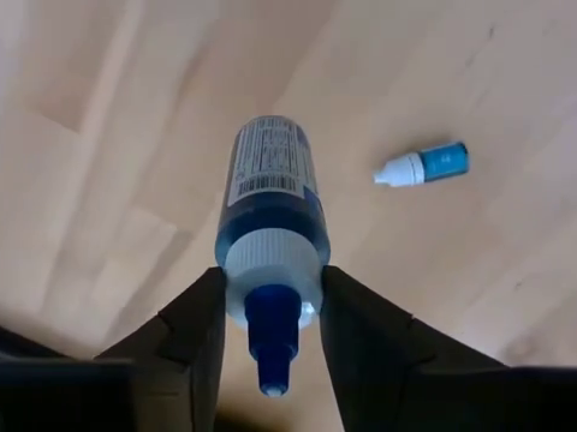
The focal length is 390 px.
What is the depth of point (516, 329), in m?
0.28
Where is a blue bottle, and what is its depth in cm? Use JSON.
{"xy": [273, 247], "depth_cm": 10.4}
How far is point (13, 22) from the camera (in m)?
0.21
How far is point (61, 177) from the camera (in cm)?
24.6
